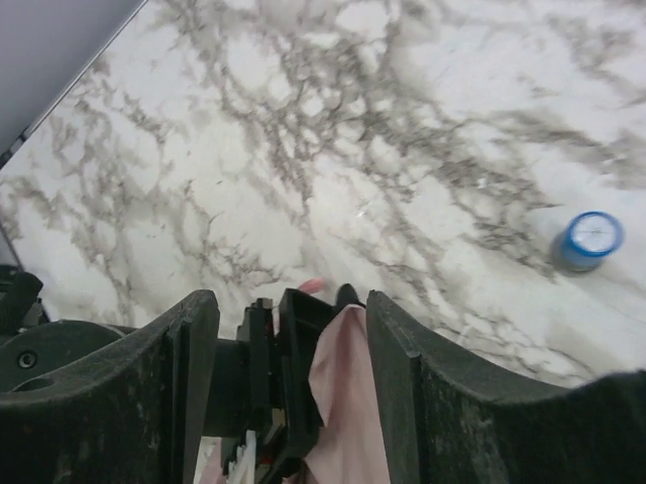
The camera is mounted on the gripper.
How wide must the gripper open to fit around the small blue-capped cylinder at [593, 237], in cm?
2.7
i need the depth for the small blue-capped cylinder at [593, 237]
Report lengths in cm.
25.1
